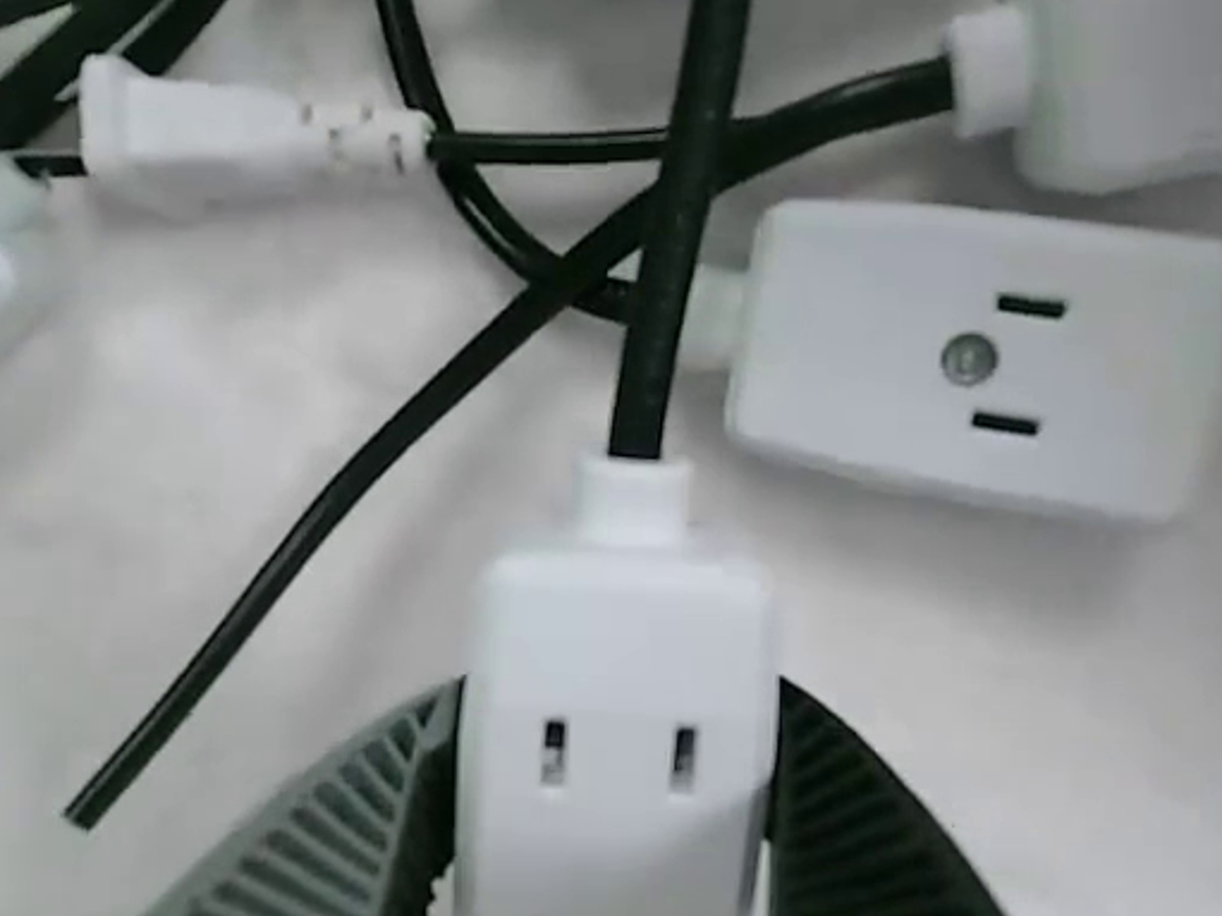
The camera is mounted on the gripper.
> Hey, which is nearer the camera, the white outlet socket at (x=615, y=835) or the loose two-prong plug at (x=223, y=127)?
white outlet socket
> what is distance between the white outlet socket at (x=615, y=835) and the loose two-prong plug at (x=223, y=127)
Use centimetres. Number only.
9
